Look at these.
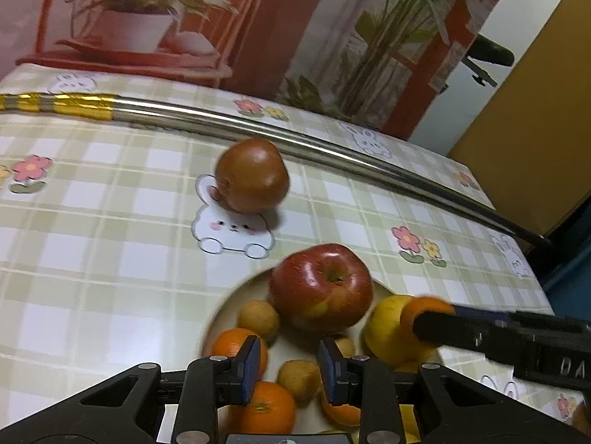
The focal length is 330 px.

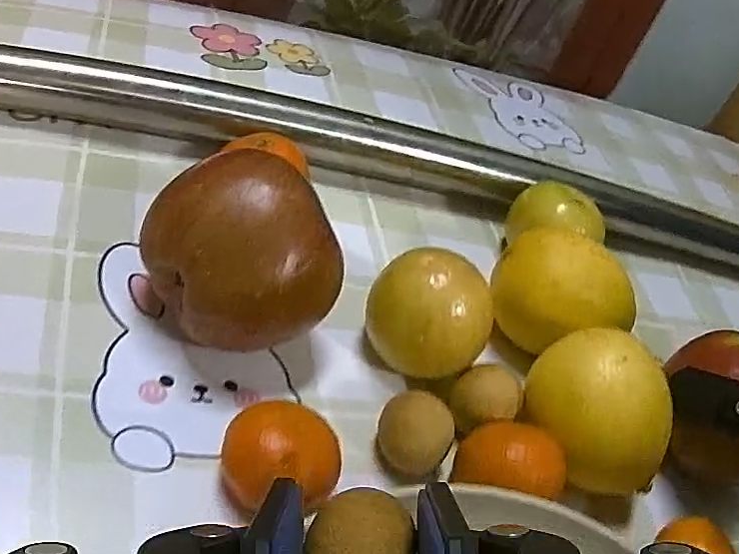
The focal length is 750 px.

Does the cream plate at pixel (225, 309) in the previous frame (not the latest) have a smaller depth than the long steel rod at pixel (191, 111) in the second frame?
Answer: yes
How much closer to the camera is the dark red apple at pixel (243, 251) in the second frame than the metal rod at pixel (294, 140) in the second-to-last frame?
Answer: 13.4 cm
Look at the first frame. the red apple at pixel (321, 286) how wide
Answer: 6.6 cm
